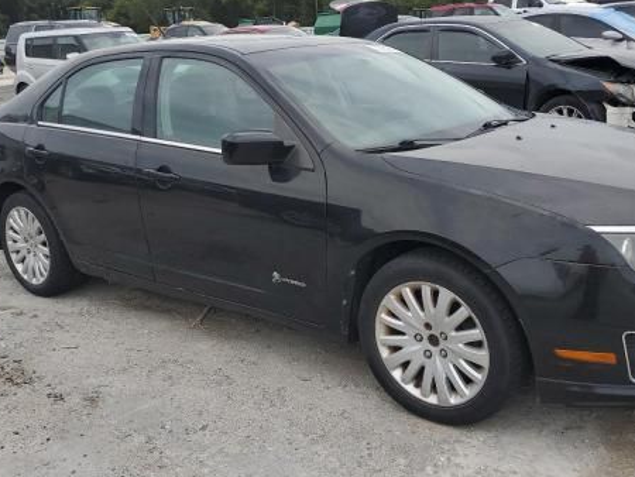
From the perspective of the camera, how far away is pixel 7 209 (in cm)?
512

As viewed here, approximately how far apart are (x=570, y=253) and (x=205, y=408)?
1.78 meters

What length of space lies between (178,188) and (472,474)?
78.9 inches

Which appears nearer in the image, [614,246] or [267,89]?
[614,246]

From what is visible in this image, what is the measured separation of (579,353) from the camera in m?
2.82

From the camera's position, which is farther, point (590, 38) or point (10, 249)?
point (590, 38)

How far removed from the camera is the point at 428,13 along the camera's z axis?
25797 mm

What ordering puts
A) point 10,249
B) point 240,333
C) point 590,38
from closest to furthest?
point 240,333
point 10,249
point 590,38

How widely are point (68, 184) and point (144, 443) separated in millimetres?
1856

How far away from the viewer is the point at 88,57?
4725mm

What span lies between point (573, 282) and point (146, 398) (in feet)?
6.70

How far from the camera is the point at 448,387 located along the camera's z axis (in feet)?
10.4

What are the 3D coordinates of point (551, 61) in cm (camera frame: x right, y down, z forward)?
(249, -189, 823)

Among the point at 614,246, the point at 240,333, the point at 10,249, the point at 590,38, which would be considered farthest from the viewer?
the point at 590,38

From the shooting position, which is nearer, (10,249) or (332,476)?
(332,476)

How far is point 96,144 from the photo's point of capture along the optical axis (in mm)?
4411

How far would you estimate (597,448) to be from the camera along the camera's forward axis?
3.03 meters

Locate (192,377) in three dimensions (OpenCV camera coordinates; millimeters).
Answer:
(-610, 682, 3878)

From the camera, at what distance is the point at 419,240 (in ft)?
10.2

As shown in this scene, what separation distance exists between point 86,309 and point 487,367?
9.13ft

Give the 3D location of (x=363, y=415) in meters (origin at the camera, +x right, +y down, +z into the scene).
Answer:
(0.20, 0.77, 3.40)

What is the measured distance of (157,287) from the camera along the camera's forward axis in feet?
14.2

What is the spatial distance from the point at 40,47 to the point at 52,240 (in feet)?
35.8
